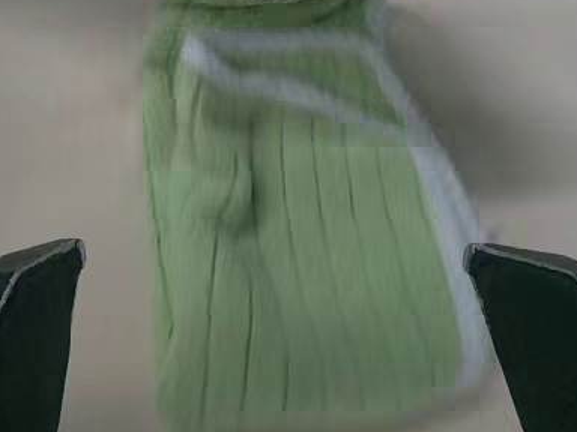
Operator: From this vantage point, how far off is the spot at (415, 54)? Use millimetres.
Robot: 275 millimetres, roughly.
Operator: Between the spot at (56, 92) and the spot at (185, 315), how far is it? Use millimetres.
Robot: About 106 millimetres.
Operator: How much distance lies between the spot at (212, 146) and the spot at (540, 95), point to point? Use millimetres.
Robot: It comes to 155 millimetres.
Operator: Quick sanity check: the spot at (212, 146) more than 400 millimetres out from the camera?
Robot: No
